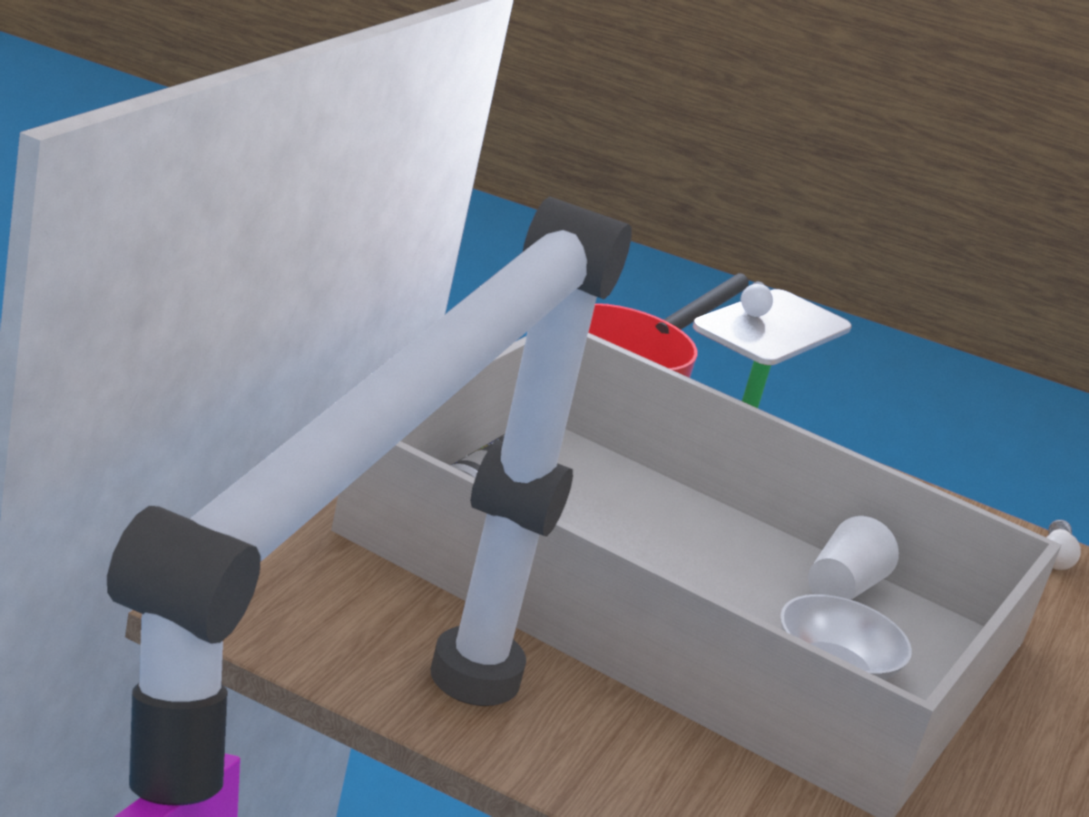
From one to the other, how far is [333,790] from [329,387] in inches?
32.06

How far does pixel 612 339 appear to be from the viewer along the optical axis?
2.24 meters

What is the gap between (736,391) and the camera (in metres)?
4.58

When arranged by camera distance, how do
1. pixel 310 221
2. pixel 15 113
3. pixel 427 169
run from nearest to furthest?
pixel 310 221 < pixel 427 169 < pixel 15 113

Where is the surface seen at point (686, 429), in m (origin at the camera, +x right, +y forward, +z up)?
(0.156, 2.032, -0.023)

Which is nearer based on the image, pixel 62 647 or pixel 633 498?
pixel 62 647

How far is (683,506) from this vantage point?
200.8cm

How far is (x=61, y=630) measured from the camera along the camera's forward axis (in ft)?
5.93

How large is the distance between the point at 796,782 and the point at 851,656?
223 millimetres

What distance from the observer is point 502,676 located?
1597 mm

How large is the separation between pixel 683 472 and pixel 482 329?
30.89 inches

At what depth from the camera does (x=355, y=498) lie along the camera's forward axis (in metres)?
1.78

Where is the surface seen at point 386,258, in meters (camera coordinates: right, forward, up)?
(-0.187, 2.183, 0.177)

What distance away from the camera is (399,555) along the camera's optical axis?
5.827 feet

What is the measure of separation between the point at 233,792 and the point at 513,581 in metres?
0.45

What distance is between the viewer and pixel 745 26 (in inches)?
197.60

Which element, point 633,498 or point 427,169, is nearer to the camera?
point 633,498
